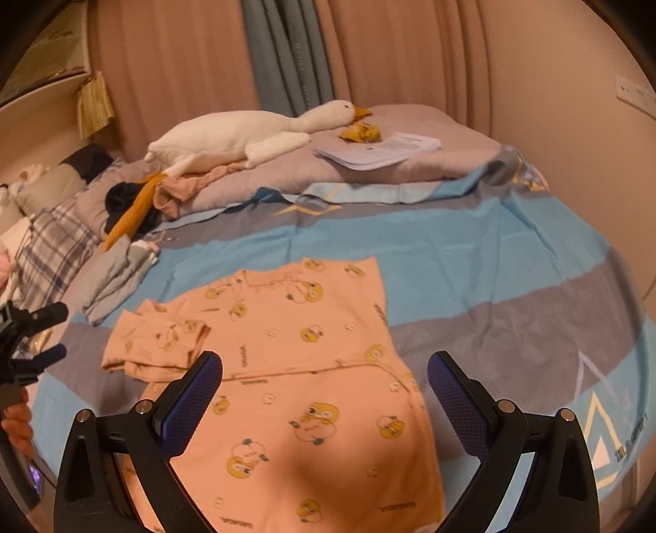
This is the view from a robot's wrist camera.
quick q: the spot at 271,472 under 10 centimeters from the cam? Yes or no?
no

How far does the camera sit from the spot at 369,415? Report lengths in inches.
8.5 inches from the camera.

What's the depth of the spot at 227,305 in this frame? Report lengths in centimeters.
Maybe 36.0 centimeters.

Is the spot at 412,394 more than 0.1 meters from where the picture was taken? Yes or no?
yes

